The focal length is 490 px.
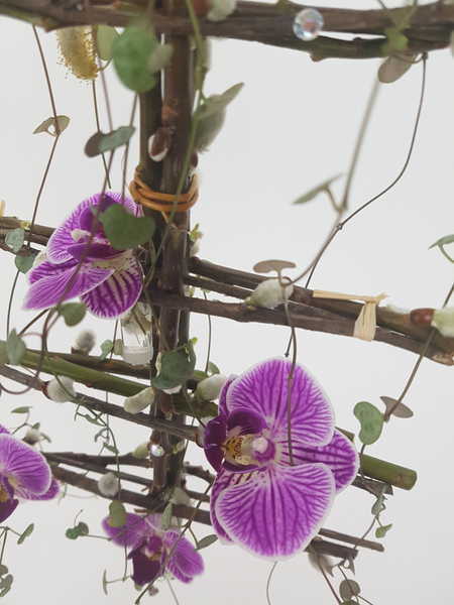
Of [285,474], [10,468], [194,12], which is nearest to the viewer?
[194,12]

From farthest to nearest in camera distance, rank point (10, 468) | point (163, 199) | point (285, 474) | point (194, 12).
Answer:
point (10, 468) → point (285, 474) → point (163, 199) → point (194, 12)

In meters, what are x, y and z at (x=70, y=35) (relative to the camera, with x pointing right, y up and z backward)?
(-0.09, 0.15, -0.29)

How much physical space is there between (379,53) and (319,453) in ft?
0.75

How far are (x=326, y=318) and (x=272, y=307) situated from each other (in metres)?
0.03

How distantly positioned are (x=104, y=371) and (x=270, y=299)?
0.19 meters

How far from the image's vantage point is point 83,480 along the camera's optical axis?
1.48ft

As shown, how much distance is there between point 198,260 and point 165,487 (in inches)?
9.0

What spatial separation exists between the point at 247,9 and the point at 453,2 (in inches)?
3.5

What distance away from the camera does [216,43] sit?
15.3 inches

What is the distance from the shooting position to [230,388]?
1.02 feet

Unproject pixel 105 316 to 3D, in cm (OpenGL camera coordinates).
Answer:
(-7, -1, -30)

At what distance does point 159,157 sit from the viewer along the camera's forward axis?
24 centimetres

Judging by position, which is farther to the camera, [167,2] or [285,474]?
[285,474]

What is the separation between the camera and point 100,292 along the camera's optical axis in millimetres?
300

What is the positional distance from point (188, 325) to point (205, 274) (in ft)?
0.18

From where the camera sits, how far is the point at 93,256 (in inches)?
11.5

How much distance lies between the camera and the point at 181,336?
361 mm

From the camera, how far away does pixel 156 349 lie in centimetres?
35

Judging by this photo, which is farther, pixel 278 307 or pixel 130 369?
pixel 130 369

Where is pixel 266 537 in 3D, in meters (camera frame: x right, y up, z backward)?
(0.02, -0.14, -0.29)

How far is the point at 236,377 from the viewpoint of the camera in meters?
0.32

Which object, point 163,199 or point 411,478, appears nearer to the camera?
point 163,199
